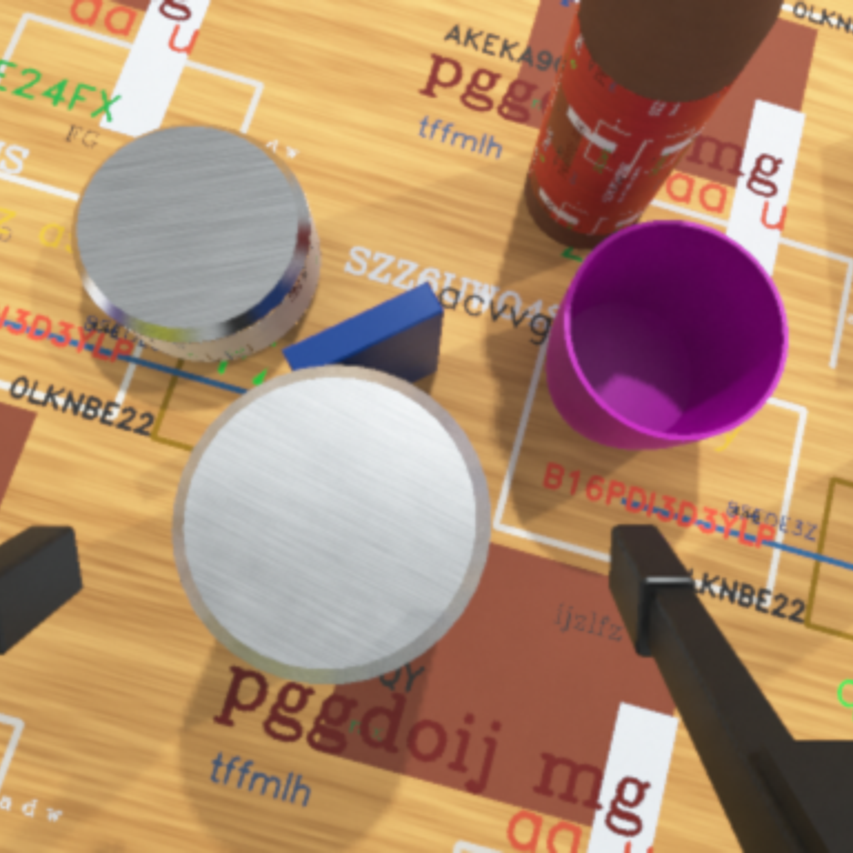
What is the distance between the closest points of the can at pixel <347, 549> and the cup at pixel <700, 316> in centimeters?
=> 4.5
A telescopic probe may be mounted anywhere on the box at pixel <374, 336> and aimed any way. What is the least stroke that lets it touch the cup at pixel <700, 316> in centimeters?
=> 3.8
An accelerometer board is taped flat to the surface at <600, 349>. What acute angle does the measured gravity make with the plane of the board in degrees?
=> 90
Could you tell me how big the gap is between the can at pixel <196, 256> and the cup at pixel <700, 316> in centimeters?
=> 9.3
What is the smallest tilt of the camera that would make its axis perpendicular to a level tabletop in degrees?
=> 9
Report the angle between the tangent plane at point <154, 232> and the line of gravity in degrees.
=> 90
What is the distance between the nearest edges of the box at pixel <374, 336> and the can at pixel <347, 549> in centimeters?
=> 0.6
